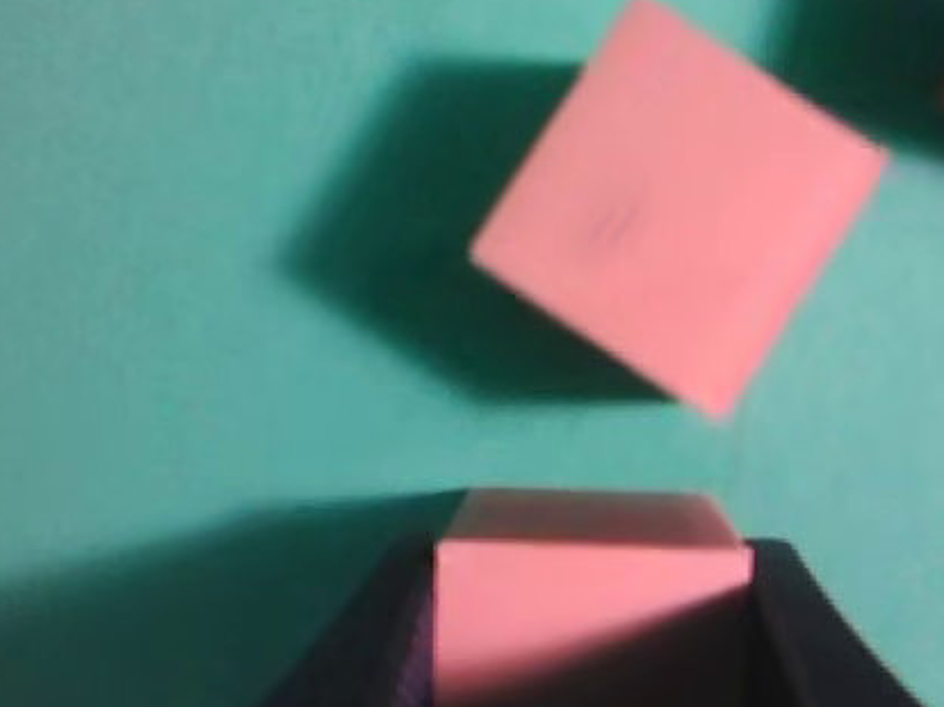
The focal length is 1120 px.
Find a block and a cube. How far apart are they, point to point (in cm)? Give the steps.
Block: at (682, 199), depth ~ 10.8 cm
Cube: at (591, 610), depth ~ 10.4 cm
Gap across the image ~ 4.0 cm
Depth gap = 10.8 - 10.4 = 0.4 cm
Total distance = sqrt(gap across the image**2 + depth gap**2) = sqrt(4.0**2 + 0.4**2) = 4.0 cm
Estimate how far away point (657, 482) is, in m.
0.14
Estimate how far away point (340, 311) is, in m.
0.14
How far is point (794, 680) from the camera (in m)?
0.09
